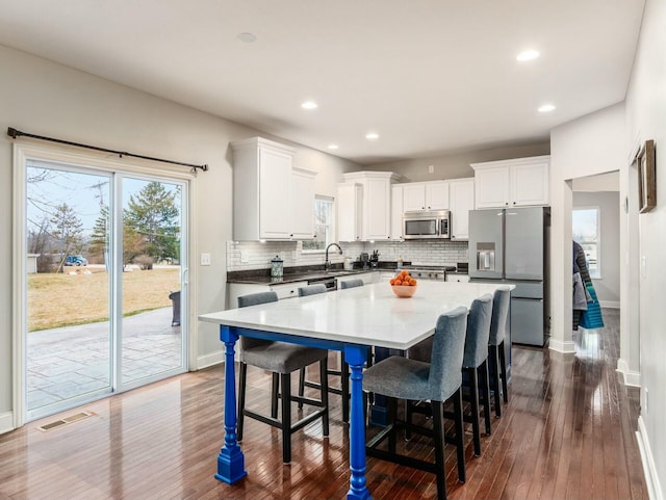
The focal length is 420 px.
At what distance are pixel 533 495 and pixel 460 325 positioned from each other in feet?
3.13

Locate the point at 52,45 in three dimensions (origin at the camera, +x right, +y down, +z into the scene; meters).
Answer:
(-2.01, -1.47, 3.01)

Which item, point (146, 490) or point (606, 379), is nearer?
point (146, 490)

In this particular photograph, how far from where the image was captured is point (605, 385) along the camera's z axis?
12.7 feet

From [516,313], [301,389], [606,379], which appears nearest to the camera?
[301,389]

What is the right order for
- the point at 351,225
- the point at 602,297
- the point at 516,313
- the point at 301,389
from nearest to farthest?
the point at 301,389 → the point at 516,313 → the point at 351,225 → the point at 602,297

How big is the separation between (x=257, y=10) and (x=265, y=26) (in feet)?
0.65

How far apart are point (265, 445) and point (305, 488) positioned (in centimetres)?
58

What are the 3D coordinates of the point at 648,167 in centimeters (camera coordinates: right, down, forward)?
(166, -43, 221)

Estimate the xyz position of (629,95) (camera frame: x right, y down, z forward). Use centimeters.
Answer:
(270, -141, 383)

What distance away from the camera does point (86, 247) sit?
142 inches

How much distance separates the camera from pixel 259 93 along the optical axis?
401cm

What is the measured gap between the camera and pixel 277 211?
5102 mm

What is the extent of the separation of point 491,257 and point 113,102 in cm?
474

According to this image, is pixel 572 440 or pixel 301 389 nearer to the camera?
pixel 572 440

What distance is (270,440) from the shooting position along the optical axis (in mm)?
2816

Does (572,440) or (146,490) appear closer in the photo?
(146,490)

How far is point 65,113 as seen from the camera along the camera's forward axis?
3.36m

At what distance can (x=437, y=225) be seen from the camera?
6574 millimetres

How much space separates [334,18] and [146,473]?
2.99 m

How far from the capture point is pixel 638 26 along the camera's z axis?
9.24 ft

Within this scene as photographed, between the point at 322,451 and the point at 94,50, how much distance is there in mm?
3250

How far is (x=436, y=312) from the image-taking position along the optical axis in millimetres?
2650
